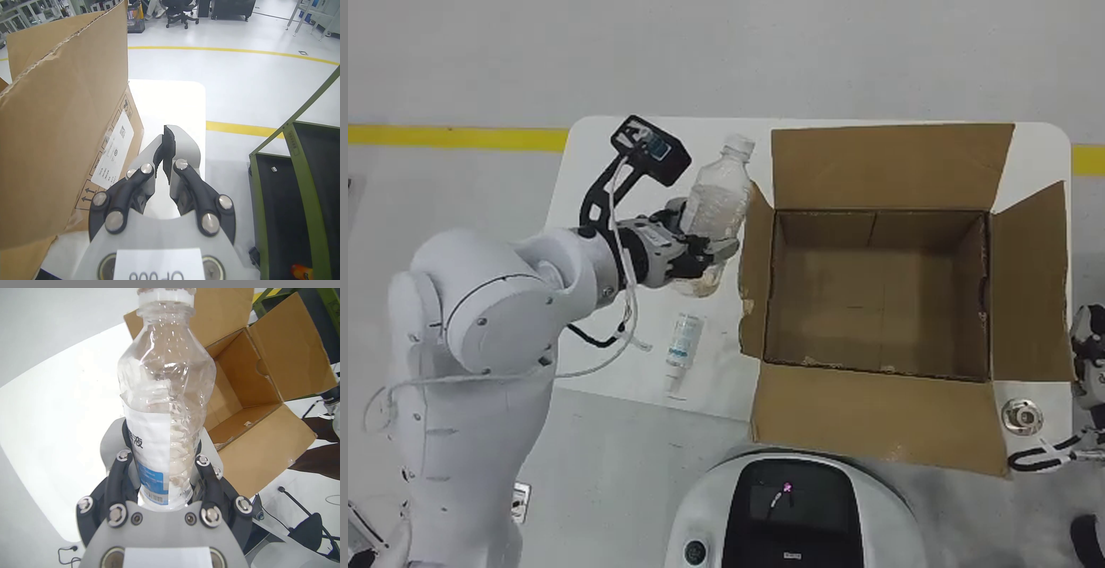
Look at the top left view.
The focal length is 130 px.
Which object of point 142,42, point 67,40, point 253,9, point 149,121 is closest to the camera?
point 67,40

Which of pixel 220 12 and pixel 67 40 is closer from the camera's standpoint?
pixel 67 40

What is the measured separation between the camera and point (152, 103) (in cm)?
42.6

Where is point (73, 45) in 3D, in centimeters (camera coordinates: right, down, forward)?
(-5.7, -5.8, 7.7)

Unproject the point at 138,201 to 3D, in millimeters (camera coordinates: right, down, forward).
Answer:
(-16, 41, 80)

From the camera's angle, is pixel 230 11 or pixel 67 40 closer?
pixel 67 40

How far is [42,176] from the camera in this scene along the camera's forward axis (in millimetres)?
79

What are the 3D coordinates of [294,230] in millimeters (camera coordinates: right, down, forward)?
(691, 486, 586)

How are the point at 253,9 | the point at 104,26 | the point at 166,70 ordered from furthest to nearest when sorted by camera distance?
1. the point at 253,9
2. the point at 166,70
3. the point at 104,26

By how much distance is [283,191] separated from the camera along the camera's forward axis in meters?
0.69

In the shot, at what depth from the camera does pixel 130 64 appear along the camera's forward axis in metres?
1.76

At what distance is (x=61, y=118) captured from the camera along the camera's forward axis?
8.6cm

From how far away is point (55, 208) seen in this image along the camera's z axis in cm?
9.9

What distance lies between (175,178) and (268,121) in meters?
1.38

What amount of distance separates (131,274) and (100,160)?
155mm

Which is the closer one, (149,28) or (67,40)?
(67,40)

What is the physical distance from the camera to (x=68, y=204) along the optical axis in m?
0.12

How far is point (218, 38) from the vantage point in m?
2.01

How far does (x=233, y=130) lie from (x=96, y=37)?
116.3 cm

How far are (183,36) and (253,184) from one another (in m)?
2.49

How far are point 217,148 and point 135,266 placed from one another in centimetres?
103.7

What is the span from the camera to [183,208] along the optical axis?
8.6 cm

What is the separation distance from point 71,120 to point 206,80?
1602 mm
